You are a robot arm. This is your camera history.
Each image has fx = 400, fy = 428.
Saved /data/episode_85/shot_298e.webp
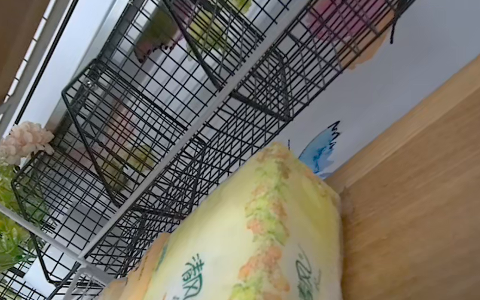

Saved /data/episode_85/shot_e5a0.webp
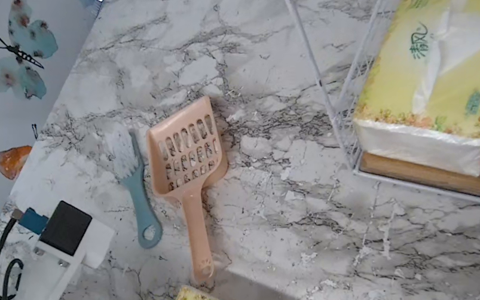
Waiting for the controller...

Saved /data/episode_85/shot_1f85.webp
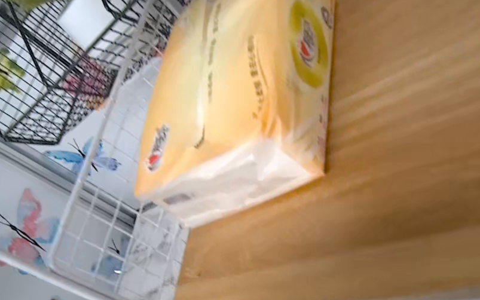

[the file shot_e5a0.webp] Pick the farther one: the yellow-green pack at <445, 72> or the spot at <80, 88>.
I think the spot at <80, 88>.

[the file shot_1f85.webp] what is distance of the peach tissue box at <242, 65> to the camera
Roughly 18.9 cm from the viewpoint.

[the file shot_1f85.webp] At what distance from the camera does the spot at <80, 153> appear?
The camera is 74.0 cm from the spot at <80, 153>.

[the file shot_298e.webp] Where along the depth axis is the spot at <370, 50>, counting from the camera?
Maybe 40.4 cm.

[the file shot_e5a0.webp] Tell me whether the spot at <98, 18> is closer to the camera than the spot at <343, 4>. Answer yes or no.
no

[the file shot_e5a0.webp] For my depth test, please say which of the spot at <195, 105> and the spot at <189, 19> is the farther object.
I'd go with the spot at <189, 19>.

